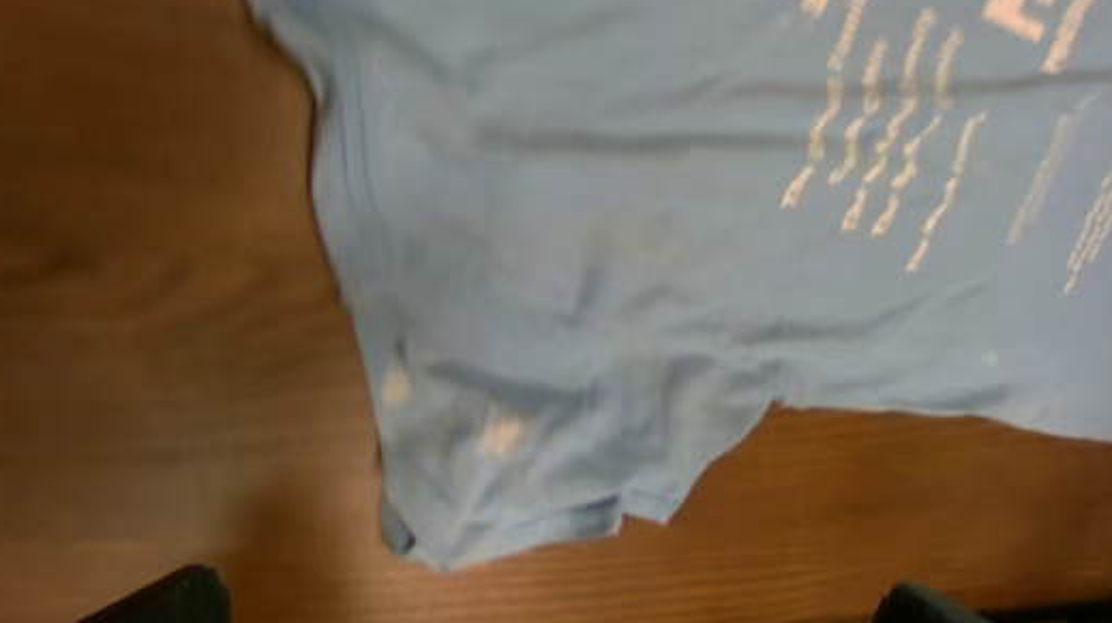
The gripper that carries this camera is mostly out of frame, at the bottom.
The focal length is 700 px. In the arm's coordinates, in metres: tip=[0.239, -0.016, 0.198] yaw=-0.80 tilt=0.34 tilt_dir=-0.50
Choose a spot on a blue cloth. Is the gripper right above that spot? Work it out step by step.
Blue cloth: pixel (712, 193)
Going straight down, the gripper lands at: (387, 268)
Offset right in the image: about 0.147 m
Offset up in the image: about 0.026 m
Image right, in the arm's axes = (cos(yaw), sin(yaw)) = (cos(-0.80), sin(-0.80)) = (0.697, -0.717)
Image up, in the arm's axes = (-sin(yaw), cos(yaw)) = (0.717, 0.697)
Move = offset right * image right + offset up * image up = 0.147 * (0.697, -0.717) + 0.026 * (0.717, 0.697) = (0.121, -0.087) m
New position = tip + move = (0.239, -0.016) + (0.121, -0.087) = (0.360, -0.103) m
Distance to move = sqrt(0.121^2 + (-0.087)^2) = 0.149 m
Lined up (within 0.02 m)? 0.149 >= 0.02, so no
